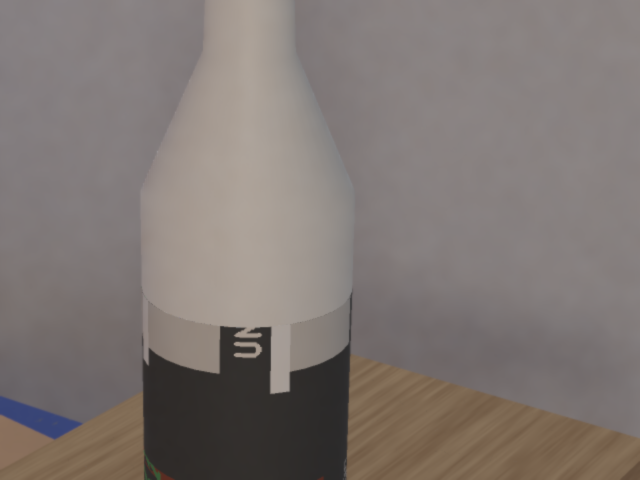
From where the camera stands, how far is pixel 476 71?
1276 mm

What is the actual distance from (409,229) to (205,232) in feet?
2.530

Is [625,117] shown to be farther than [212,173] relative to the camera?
Yes

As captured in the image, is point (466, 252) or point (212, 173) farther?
point (466, 252)

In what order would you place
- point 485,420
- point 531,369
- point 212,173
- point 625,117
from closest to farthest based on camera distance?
point 212,173, point 485,420, point 625,117, point 531,369

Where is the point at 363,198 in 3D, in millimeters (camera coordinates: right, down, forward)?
(34, -32, 1363)

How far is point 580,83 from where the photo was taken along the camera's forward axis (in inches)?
48.56

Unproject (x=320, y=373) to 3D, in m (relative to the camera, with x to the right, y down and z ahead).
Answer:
(0.000, 0.047, 0.612)

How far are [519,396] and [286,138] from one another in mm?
785

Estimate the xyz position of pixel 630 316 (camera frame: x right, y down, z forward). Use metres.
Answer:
(0.226, 0.056, 1.266)

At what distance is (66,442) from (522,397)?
574 mm

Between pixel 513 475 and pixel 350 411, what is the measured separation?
0.323 ft

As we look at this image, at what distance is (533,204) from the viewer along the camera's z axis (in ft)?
4.207

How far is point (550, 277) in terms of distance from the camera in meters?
1.292

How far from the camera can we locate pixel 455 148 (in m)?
1.304

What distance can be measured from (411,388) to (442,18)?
450 mm

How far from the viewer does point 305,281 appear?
0.595 m

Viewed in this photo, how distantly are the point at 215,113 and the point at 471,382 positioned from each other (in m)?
0.803

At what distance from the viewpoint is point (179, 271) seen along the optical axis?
1.950 ft

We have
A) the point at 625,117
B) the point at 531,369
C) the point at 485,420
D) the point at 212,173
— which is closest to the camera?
the point at 212,173

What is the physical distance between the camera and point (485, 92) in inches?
50.27

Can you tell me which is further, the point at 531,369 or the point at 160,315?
the point at 531,369

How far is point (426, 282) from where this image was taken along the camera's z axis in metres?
1.354
